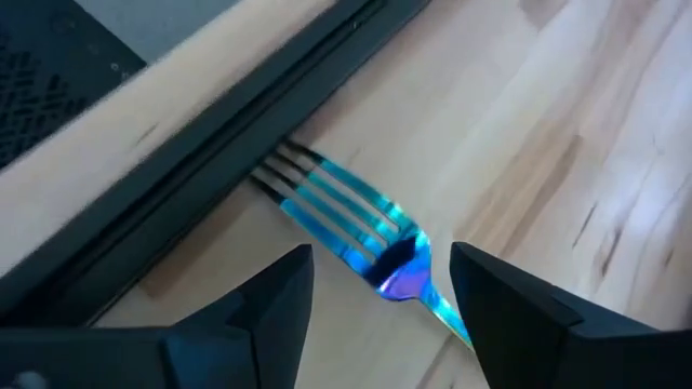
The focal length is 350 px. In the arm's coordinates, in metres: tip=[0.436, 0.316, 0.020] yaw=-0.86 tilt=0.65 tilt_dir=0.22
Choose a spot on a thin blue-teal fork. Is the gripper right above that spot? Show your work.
Thin blue-teal fork: at (357, 228)
Where the gripper would land: (381, 259)
Error right in the image ≈ -0.009 m
Error up in the image ≈ 0.009 m
Image right, in the arm's axes = (cos(yaw), sin(yaw)) = (cos(-0.86), sin(-0.86)) = (0.652, -0.758)
Image up, in the arm's axes = (-sin(yaw), cos(yaw)) = (0.758, 0.652)
Move = error right * image right + error up * image up = -0.009 * (0.652, -0.758) + 0.009 * (0.758, 0.652) = (0.001, 0.013) m
Goal = tip + move = (0.436, 0.316) + (0.001, 0.013) = (0.437, 0.329) m
Length of the move = sqrt(0.001^2 + 0.013^2) = 0.013 m
Lined up (within 0.02 m)? 0.013 < 0.02, so yes
